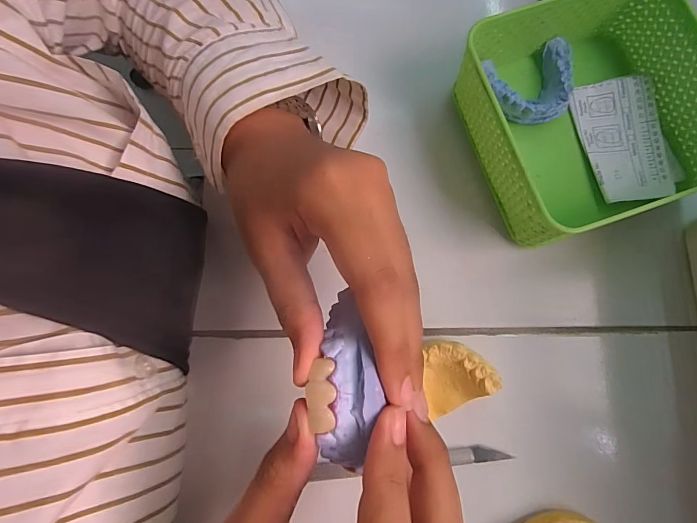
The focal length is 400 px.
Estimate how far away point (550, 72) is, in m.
0.25
